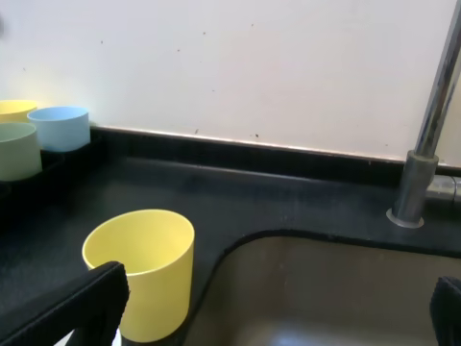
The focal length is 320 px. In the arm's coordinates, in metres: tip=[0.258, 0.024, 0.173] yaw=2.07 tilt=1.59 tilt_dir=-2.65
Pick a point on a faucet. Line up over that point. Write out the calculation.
Faucet: pixel (438, 125)
Where the gripper would land: below the picture
Error right in the picture: about 0.178 m
Error up in the picture: about 0.275 m
Picture right, in the arm's axes = (cos(yaw), sin(yaw)) = (cos(2.07), sin(2.07)) = (-0.479, 0.878)
Picture up, in the arm's axes = (-sin(yaw), cos(yaw)) = (-0.878, -0.479)
Move = error right * picture right + error up * picture up = 0.178 * (-0.479, 0.878) + 0.275 * (-0.878, -0.479) = (-0.327, 0.025) m
Target = tip + move = (0.258, 0.024) + (-0.327, 0.025) = (-0.069, 0.049) m
Distance to move = sqrt((-0.327)^2 + 0.025^2) = 0.328 m
Lined up before moving (within 0.02 m)? 0.328 >= 0.02, so no
